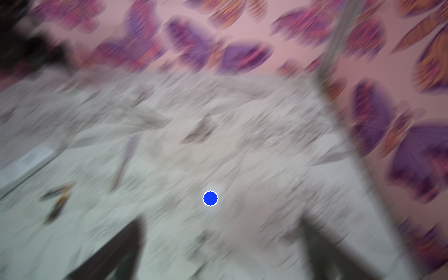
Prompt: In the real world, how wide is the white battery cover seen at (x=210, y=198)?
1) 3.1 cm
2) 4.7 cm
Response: 2

